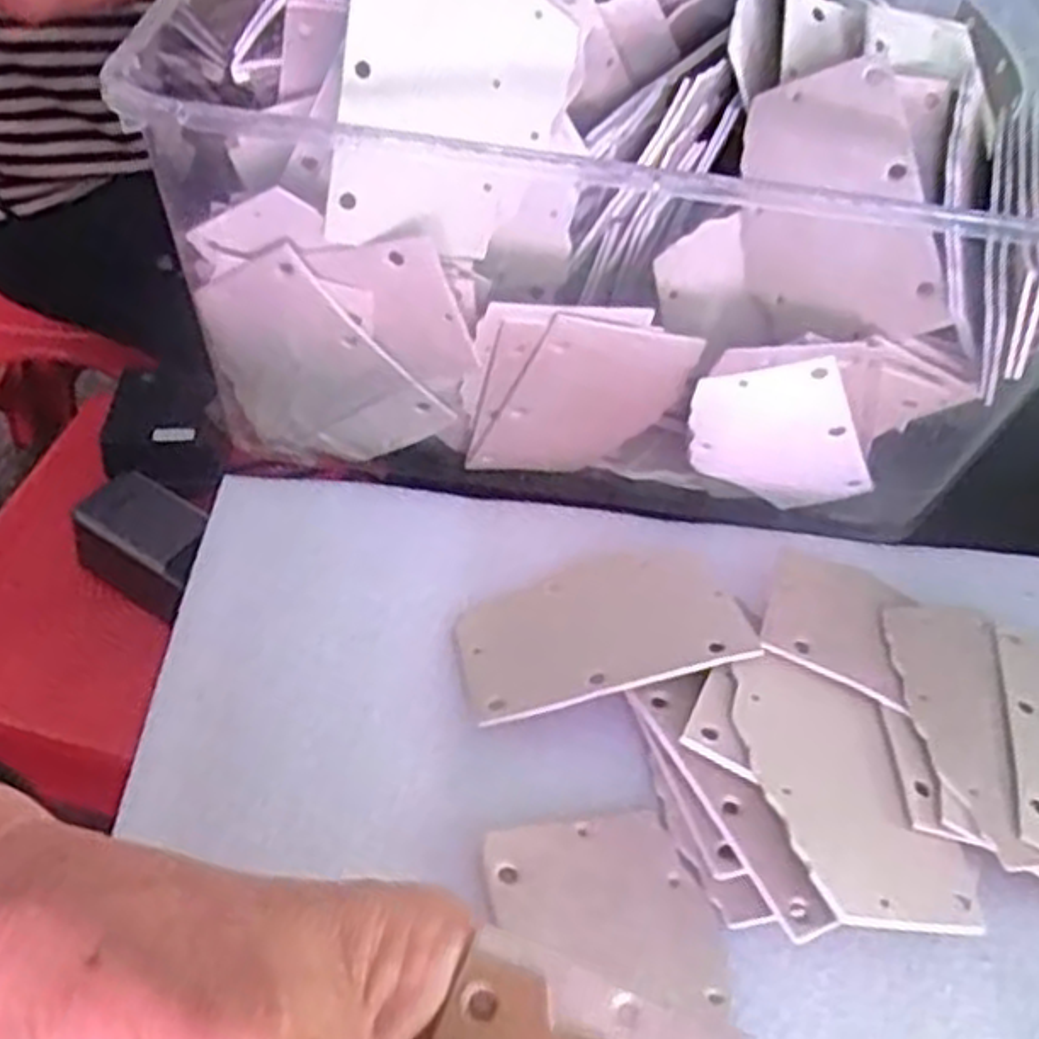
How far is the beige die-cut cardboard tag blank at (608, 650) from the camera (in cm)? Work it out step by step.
Edge pixels: (460, 673), (734, 598)
Real size ~ 8.7 cm
Size in the image = sqrt((734 - 460)**2 + (673 - 598)**2) = 284 px
Focal length ~ 1120 px
Distance from the camera = focal length * real size / size in the image = 1120 * 8.7 / 284 = 34.3 cm
